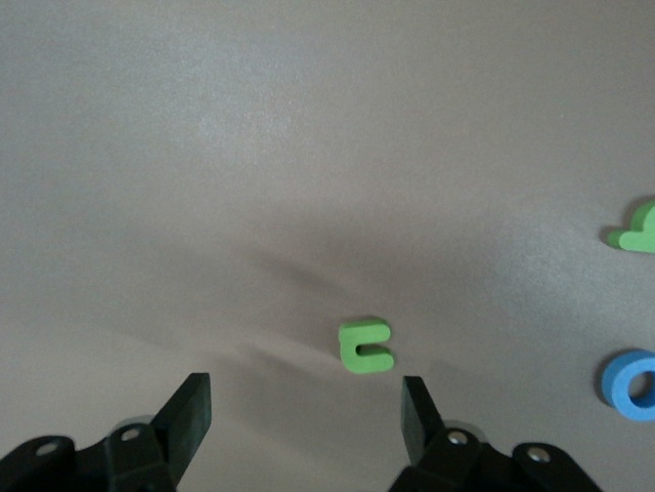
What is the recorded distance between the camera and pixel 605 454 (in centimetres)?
20.1

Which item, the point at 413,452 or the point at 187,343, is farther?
the point at 187,343

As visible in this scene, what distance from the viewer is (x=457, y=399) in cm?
19.7

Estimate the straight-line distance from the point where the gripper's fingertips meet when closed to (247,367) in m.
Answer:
0.044

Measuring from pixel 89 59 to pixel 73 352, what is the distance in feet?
0.449

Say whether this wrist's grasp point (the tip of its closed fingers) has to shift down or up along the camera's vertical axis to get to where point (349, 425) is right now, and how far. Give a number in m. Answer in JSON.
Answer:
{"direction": "down", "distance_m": 0.026}

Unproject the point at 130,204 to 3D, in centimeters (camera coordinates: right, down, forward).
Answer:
(-9.2, -2.1, 18.2)

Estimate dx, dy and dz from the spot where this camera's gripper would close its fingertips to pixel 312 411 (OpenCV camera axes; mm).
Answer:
(1, 18, 34)

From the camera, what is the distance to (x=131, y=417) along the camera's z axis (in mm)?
200

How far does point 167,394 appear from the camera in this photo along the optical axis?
0.198m

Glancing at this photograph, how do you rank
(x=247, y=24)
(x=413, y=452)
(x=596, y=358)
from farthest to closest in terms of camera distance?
(x=596, y=358) → (x=247, y=24) → (x=413, y=452)

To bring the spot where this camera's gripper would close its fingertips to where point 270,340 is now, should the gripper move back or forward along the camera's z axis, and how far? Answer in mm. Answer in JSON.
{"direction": "forward", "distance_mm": 28}

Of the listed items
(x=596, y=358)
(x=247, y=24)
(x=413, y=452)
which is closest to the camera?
(x=413, y=452)

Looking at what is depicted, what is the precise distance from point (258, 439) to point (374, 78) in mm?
182

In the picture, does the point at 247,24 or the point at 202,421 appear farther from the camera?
the point at 247,24

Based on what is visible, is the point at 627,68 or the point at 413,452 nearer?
the point at 413,452

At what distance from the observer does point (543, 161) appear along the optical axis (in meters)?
0.177

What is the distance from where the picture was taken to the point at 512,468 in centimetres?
10.3

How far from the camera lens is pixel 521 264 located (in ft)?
0.606

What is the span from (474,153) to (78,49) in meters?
0.179

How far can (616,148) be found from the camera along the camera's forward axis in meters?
0.175

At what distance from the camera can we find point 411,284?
0.613 feet

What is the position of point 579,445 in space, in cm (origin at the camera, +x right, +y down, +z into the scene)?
(12.7, 9.9, 20.0)

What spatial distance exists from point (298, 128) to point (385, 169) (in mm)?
43

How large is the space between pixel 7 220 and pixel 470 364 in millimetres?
230

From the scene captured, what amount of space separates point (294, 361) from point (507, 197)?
0.414ft

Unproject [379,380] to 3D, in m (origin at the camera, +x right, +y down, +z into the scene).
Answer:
(0.024, 0.064, 0.196)
